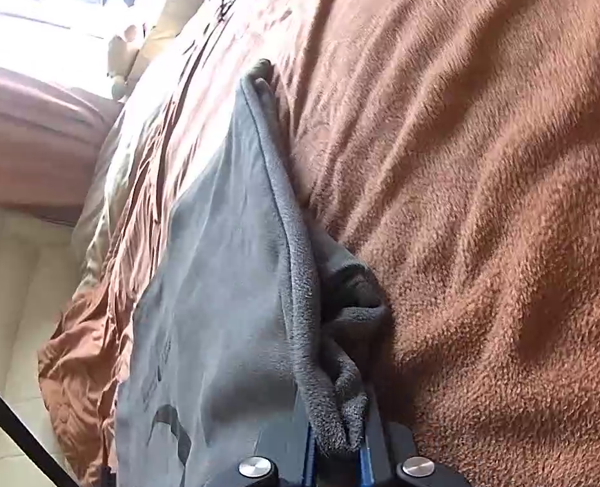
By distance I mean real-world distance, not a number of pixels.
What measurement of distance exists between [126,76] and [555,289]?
1.734 m

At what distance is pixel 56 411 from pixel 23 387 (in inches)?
15.98

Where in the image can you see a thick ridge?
[305,306]

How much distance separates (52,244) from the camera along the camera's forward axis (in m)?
1.759

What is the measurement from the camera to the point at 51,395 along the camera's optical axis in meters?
0.974

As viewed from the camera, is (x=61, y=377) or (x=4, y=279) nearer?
(x=61, y=377)

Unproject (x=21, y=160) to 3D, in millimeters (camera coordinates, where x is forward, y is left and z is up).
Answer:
(1508, 1250, 407)

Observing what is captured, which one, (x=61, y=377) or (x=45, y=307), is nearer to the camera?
(x=61, y=377)

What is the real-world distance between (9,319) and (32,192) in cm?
61.1

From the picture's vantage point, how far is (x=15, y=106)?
1321mm

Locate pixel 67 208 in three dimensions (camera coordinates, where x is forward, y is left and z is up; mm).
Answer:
(1751, 1120, 195)

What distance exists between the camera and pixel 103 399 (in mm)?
863

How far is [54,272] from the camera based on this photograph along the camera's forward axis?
164.1 centimetres

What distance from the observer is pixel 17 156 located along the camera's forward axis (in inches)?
58.62

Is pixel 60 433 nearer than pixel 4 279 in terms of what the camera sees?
Yes

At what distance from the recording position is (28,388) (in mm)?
1170

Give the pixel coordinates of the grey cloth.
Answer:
[218,267]

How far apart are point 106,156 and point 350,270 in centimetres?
170.8

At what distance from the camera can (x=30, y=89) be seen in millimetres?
1302
